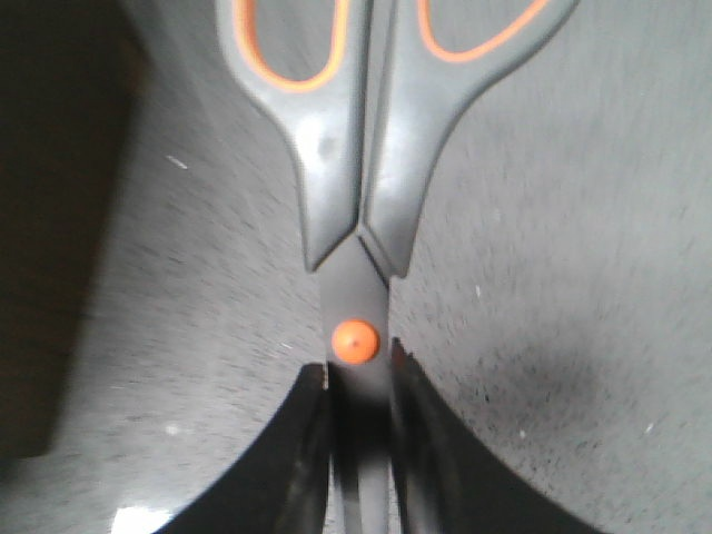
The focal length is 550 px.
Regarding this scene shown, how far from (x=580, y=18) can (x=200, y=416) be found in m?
0.377

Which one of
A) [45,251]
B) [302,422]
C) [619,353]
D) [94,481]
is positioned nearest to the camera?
[302,422]

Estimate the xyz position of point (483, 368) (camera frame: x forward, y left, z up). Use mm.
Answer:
(329, -78, -69)

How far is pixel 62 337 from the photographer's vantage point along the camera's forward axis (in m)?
0.294

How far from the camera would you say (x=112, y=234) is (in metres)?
0.337

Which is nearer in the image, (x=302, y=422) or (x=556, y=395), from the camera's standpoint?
(x=302, y=422)

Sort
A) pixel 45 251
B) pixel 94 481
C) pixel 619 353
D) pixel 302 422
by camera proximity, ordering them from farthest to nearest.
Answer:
pixel 619 353
pixel 94 481
pixel 45 251
pixel 302 422

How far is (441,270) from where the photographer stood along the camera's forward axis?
345mm

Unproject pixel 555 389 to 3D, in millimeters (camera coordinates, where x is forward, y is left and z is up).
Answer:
(325, -120, -80)

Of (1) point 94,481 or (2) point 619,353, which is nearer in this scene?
(1) point 94,481

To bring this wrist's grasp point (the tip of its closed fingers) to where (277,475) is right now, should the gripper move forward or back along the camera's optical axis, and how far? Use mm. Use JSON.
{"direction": "back", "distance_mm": 43}

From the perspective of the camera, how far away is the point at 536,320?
13.30 inches

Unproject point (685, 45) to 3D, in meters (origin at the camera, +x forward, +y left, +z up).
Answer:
(0.399, -0.241, 0.151)

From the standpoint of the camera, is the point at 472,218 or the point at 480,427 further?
the point at 472,218

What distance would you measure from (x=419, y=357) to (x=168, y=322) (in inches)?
6.03

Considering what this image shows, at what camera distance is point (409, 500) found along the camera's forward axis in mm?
90

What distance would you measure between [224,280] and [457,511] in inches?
11.51

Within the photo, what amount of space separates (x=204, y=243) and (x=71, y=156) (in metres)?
0.095

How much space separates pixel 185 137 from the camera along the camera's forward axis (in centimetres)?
37.0

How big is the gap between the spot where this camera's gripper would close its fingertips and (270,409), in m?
0.217

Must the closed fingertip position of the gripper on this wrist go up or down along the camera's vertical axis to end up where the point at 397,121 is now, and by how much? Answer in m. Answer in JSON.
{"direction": "up", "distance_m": 0.054}

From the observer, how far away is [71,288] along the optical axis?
29.6cm

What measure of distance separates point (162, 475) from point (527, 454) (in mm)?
206

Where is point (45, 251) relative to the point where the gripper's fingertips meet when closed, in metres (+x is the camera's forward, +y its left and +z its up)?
(0.151, 0.152, 0.033)

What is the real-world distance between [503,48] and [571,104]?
0.329 metres

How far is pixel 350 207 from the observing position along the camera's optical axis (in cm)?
9.7

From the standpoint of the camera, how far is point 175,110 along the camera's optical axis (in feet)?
1.230
